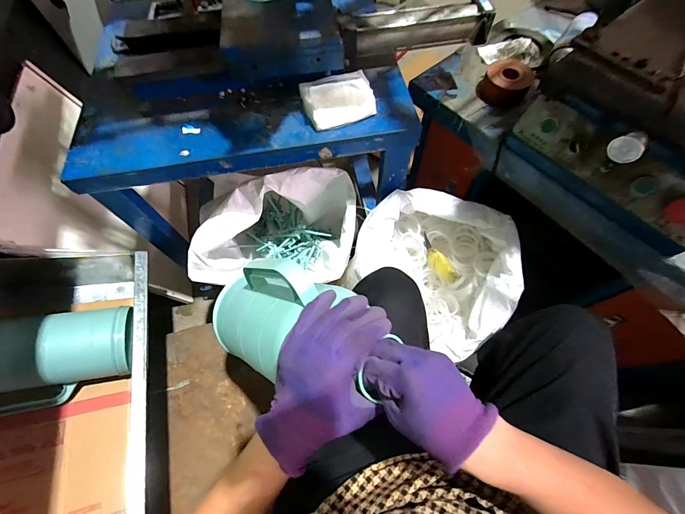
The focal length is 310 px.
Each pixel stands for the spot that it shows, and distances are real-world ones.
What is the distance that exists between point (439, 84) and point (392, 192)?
0.268m

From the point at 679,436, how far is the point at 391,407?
582 mm

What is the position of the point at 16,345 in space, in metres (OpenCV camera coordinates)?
(-0.631, 0.172, 0.605)

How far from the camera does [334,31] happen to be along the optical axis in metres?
0.511

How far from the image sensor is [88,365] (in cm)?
65.8

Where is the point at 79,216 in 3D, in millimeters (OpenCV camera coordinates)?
(-698, -106, 828)

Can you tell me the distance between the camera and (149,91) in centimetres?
57.1

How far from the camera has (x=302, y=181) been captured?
726 mm

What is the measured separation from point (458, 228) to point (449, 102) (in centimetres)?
29.1

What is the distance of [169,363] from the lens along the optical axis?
2.972 feet

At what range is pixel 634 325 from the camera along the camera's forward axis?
2.218 ft

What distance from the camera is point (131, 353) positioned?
68.0cm

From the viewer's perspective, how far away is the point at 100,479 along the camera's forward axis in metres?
0.670

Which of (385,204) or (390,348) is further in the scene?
(385,204)

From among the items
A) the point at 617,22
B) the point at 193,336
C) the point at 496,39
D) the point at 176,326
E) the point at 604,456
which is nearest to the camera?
the point at 604,456

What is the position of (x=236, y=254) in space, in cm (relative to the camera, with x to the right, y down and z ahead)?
(-28.7, -0.7, 84.3)

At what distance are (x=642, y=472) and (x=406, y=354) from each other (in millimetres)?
517

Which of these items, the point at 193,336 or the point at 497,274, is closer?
the point at 497,274

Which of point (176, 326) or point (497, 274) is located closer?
point (497, 274)

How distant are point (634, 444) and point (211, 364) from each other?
0.988 meters

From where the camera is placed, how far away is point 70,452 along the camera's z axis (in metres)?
0.667

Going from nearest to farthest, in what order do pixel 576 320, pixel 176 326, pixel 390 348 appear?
pixel 390 348, pixel 576 320, pixel 176 326

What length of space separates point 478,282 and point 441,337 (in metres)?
0.193
